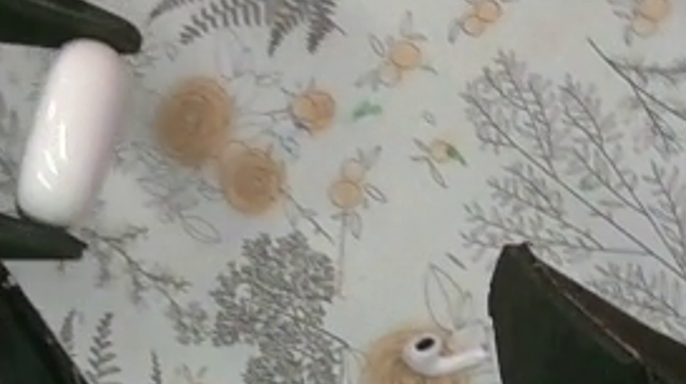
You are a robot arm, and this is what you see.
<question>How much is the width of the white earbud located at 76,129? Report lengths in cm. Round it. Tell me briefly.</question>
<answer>Close to 2cm.</answer>
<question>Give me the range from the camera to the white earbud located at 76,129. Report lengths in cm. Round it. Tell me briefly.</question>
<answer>Close to 26cm.</answer>
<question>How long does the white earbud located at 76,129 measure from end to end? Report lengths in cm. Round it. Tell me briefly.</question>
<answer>I make the white earbud located at 76,129 about 5cm.</answer>
